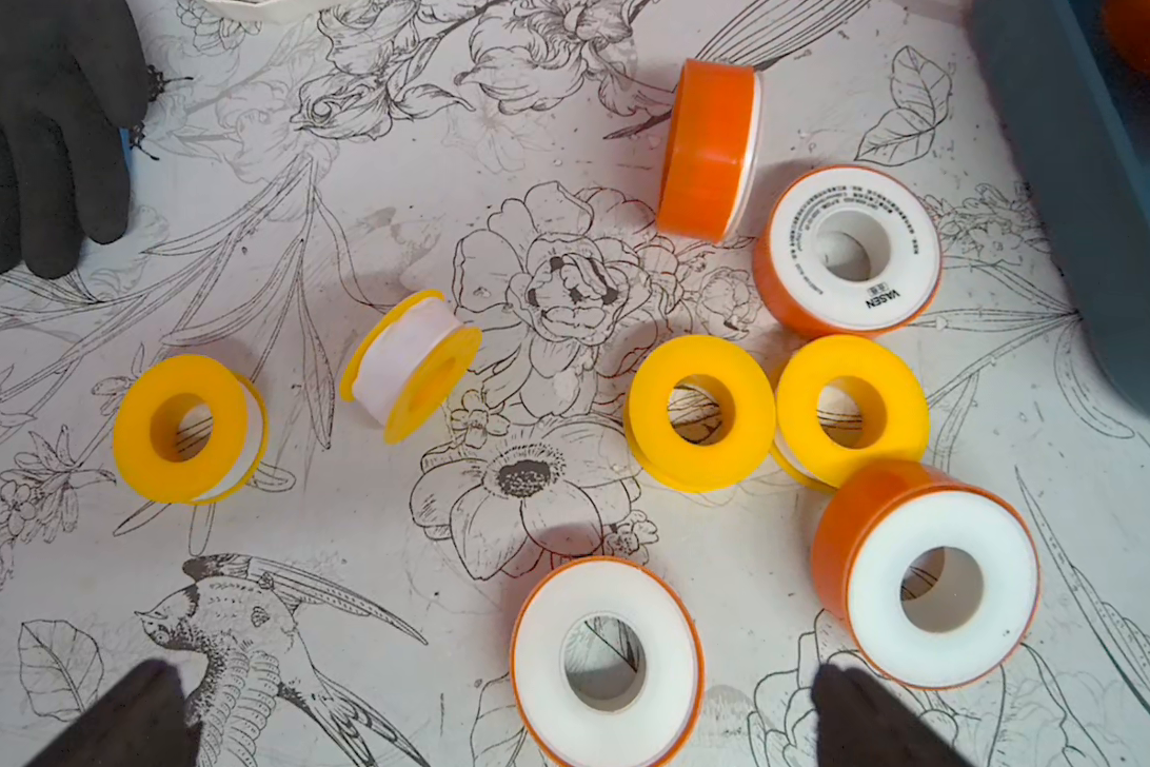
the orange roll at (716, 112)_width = 3.4 cm
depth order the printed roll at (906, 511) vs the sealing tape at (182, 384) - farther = The sealing tape
